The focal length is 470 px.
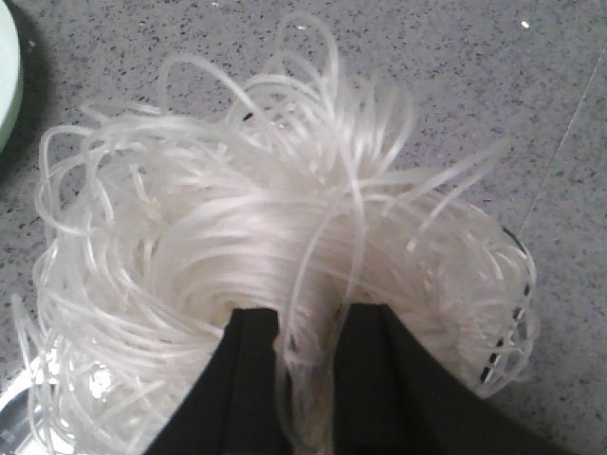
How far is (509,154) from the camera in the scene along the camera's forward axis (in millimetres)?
254

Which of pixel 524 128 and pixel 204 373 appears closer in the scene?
pixel 204 373

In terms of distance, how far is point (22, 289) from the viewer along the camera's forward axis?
0.695 ft

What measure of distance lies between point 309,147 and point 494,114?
0.523 ft

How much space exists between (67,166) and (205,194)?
121 millimetres

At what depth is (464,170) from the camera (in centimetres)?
24.6

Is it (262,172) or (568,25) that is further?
(568,25)

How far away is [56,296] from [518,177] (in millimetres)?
222

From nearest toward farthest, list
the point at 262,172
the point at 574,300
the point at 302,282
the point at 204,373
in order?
1. the point at 204,373
2. the point at 302,282
3. the point at 262,172
4. the point at 574,300

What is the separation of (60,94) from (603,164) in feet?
0.956

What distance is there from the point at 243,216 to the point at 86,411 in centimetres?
7.8

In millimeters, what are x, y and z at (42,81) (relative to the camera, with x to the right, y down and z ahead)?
(-136, -71, 248)

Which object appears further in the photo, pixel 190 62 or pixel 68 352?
pixel 190 62

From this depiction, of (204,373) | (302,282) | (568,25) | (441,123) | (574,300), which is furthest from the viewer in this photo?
(568,25)

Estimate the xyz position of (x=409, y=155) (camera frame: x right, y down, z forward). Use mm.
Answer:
(58, -33, 250)

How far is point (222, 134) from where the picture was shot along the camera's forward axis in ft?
0.485

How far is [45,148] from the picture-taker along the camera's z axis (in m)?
0.231

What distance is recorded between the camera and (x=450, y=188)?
0.802ft

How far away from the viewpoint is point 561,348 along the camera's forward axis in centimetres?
21.7

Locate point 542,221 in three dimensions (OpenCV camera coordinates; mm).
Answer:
(124, 2, 240)

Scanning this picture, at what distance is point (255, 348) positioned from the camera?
0.294ft

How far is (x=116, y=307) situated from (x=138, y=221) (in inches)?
1.05

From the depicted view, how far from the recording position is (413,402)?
2.90 inches
